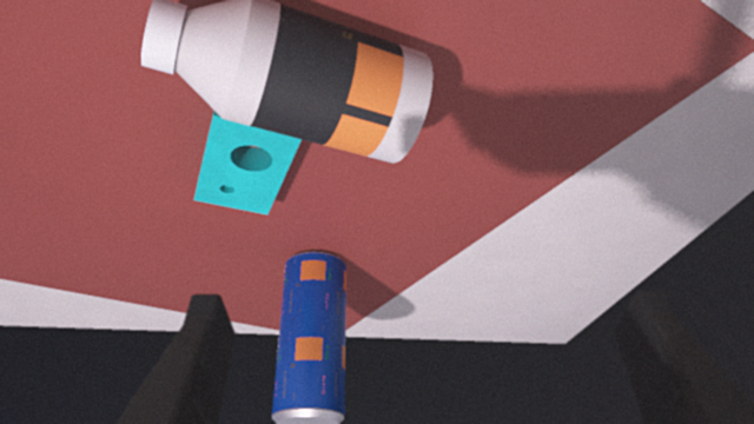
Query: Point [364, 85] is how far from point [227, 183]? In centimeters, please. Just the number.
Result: 14.2
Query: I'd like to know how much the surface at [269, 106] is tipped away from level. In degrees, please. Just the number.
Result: 8
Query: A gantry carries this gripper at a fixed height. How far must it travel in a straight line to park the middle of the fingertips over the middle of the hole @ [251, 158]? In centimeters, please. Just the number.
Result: 14.9
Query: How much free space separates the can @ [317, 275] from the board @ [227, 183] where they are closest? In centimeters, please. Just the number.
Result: 8.1
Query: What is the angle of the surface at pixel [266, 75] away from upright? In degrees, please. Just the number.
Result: 55
